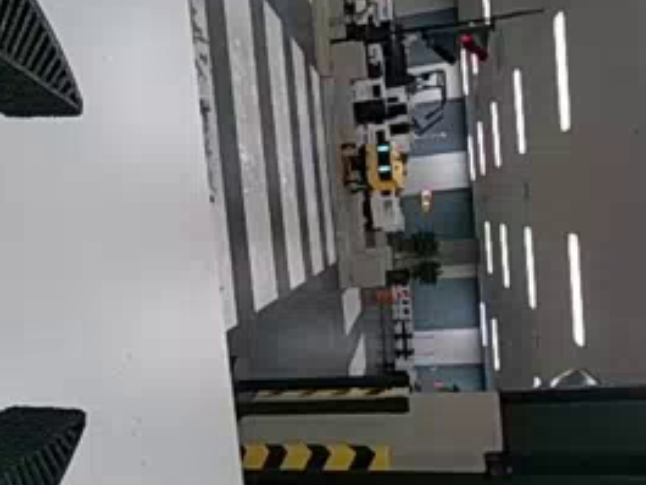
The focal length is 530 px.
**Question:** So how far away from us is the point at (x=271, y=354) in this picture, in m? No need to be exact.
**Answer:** 3.41

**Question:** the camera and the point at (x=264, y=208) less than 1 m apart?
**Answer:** No

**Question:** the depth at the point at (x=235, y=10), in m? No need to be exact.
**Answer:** 3.27

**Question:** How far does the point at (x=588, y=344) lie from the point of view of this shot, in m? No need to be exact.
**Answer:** 5.86

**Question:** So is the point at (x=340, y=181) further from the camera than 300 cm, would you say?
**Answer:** Yes

